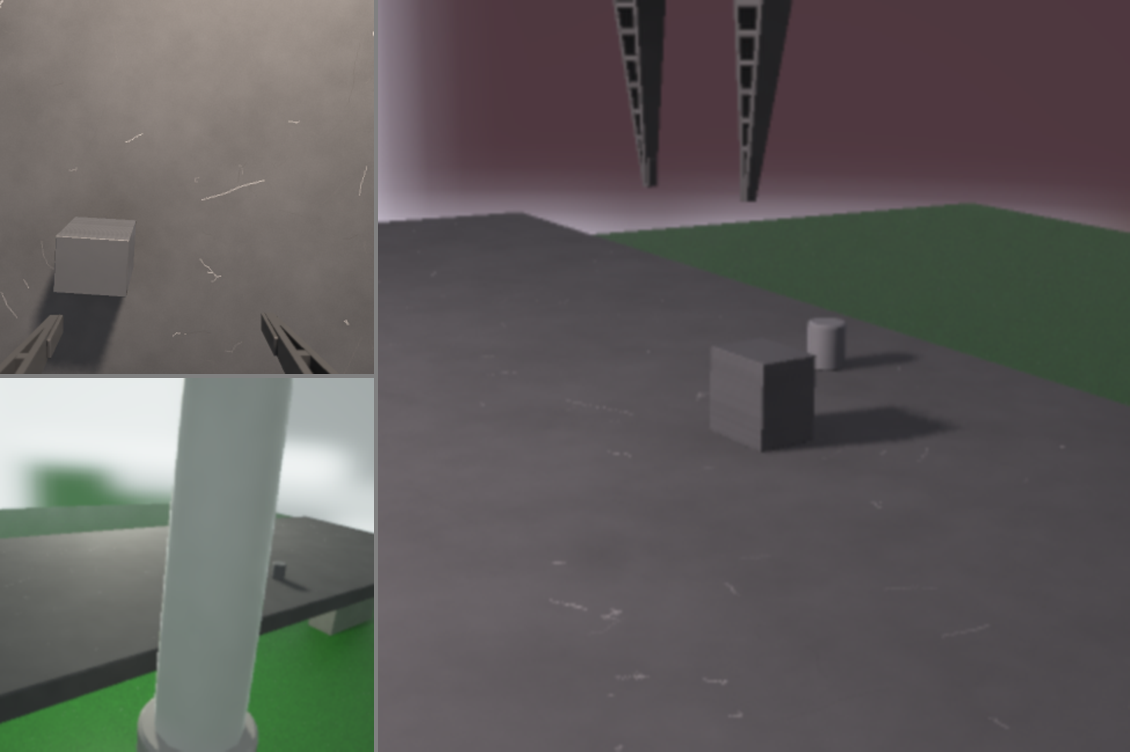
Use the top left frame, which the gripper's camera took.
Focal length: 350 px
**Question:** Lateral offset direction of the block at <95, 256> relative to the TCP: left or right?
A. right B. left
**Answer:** B. left

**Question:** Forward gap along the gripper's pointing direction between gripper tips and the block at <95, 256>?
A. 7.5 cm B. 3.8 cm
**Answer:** A. 7.5 cm

